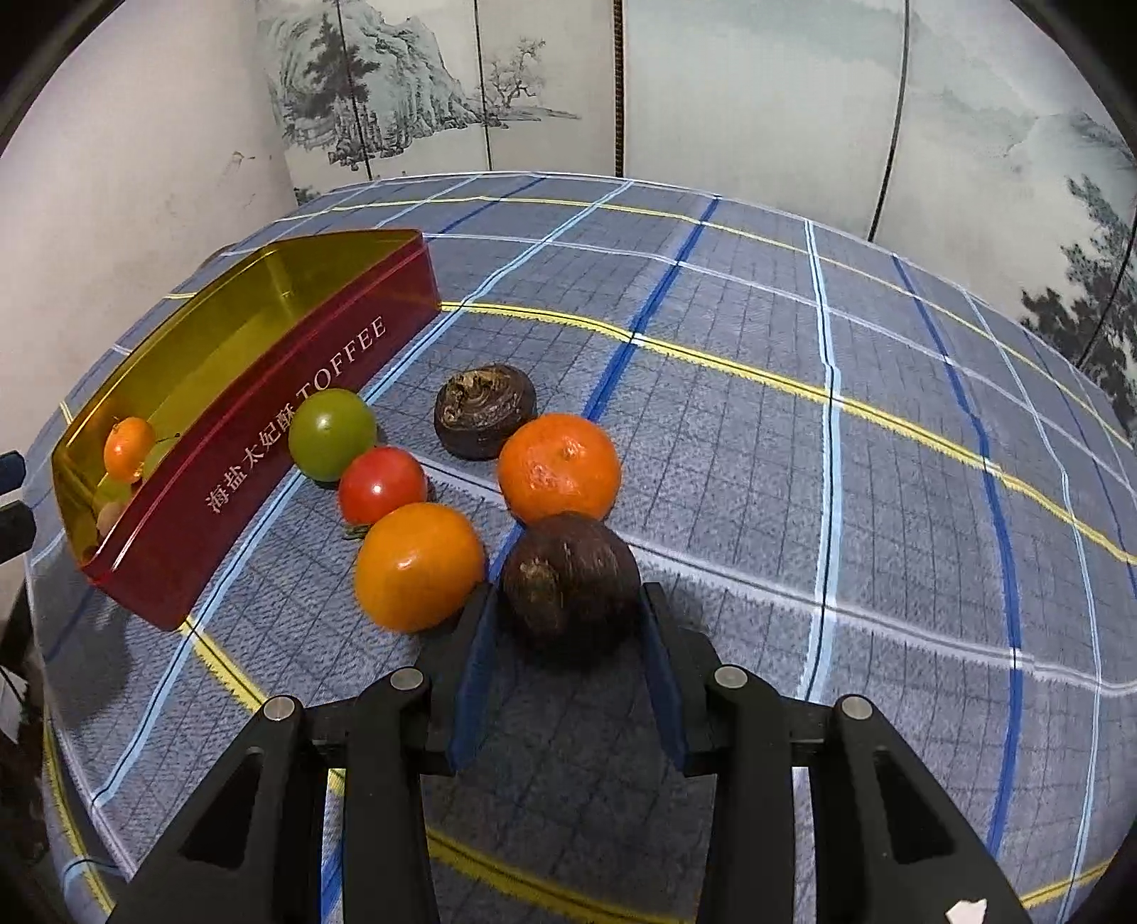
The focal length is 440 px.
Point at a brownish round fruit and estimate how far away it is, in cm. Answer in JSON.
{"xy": [570, 576], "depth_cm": 10.0}
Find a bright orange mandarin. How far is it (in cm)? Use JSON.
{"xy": [558, 463], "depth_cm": 12.6}
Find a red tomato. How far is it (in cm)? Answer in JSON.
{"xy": [384, 479], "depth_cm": 12.7}
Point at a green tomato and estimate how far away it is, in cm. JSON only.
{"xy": [333, 425], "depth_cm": 14.0}
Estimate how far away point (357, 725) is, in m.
0.06
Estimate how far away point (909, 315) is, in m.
0.24
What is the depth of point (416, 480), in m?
0.13
